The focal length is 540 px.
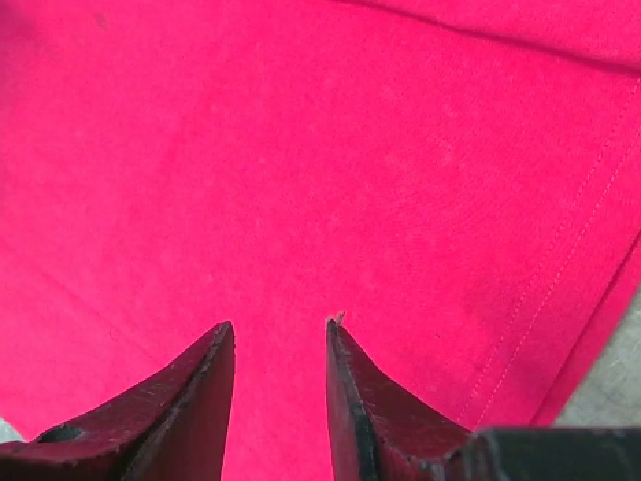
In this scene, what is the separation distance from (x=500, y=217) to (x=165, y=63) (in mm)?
164

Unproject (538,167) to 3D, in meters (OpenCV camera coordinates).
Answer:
(0.071, -0.023, 0.180)

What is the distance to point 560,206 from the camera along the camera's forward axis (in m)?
0.177

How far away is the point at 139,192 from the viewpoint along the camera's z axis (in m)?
0.267

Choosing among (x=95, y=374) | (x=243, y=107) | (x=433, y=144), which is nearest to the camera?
(x=433, y=144)

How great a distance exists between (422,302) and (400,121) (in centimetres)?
6.7

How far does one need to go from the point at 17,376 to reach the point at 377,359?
0.841 ft

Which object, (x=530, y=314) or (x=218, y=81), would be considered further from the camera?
(x=218, y=81)

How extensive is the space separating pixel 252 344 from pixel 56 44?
190mm

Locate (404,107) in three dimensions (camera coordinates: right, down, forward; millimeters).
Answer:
(30, -48, 199)

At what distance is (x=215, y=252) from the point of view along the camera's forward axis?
24.8 cm

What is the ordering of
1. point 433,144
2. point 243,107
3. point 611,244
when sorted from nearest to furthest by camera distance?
point 611,244 < point 433,144 < point 243,107

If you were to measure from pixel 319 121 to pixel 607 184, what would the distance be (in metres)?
0.104

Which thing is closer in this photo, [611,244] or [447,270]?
[611,244]

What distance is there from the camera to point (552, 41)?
16.9 centimetres

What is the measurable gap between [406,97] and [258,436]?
0.163 meters

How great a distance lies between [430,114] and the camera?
0.195 m

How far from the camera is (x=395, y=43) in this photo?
0.198m

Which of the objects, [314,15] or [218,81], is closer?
[314,15]

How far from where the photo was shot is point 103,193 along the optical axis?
279mm

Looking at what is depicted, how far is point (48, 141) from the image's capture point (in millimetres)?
295

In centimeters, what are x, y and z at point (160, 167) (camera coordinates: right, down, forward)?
(-7.7, -3.5, 25.8)

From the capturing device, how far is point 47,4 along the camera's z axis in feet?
0.928
